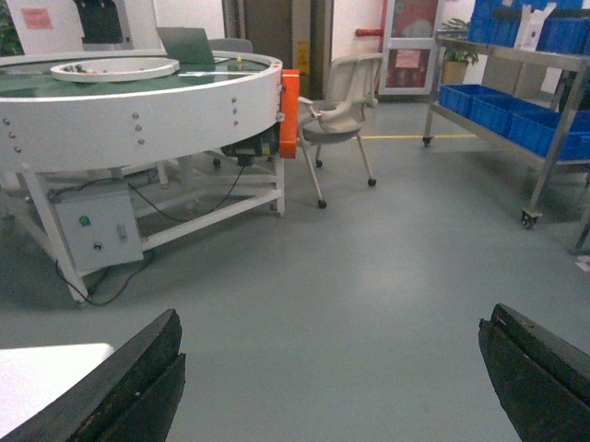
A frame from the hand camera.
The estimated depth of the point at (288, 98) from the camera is 184 cm.
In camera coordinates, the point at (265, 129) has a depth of 171 cm.
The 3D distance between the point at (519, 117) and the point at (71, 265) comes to 246 cm.
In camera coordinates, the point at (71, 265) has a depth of 146 cm.
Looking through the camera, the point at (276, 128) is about 186 cm away.
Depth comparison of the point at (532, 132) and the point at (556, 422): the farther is the point at (532, 132).
